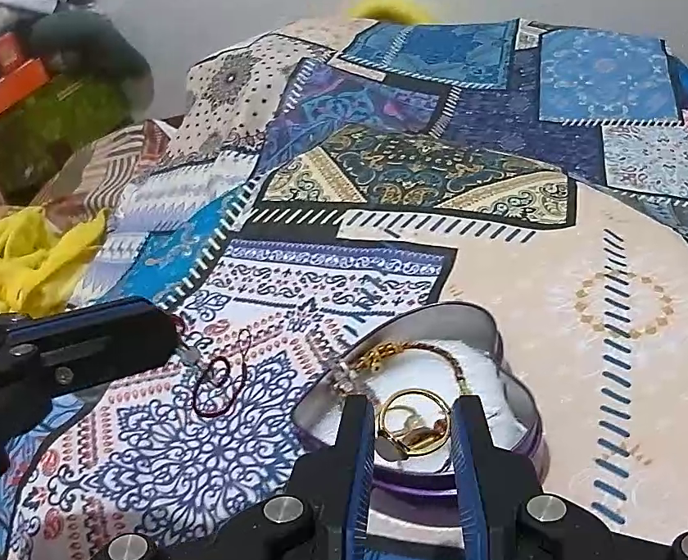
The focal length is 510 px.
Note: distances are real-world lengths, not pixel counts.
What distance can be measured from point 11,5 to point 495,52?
162.3 cm

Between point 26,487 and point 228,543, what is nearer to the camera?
point 228,543

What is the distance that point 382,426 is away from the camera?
0.204 meters

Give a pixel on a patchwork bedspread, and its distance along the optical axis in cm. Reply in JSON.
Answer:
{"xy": [337, 270], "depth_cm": 33.6}

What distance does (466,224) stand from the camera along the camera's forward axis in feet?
1.084

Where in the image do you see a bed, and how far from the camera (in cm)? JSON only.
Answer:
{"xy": [650, 270], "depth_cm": 25.3}

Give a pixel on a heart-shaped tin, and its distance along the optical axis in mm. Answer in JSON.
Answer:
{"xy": [486, 339], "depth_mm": 217}

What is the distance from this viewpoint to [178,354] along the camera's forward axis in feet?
1.000

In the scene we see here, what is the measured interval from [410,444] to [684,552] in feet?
0.453

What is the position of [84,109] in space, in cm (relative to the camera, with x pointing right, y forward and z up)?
(-92.7, 154.8, 59.3)

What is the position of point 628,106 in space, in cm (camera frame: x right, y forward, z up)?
(36.5, 55.8, 23.1)

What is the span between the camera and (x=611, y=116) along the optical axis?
56.3 cm

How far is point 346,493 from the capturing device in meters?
0.085

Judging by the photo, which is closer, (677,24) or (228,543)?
(228,543)

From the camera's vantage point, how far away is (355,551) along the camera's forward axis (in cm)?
7.4

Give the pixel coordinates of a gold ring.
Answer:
[411, 419]

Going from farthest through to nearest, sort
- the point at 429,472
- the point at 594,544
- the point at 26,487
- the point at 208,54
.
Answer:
the point at 208,54, the point at 26,487, the point at 429,472, the point at 594,544

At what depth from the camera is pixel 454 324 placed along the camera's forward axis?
23.5cm

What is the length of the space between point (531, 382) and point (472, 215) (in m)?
0.147

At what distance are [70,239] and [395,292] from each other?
0.566m

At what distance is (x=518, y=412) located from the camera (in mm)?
180
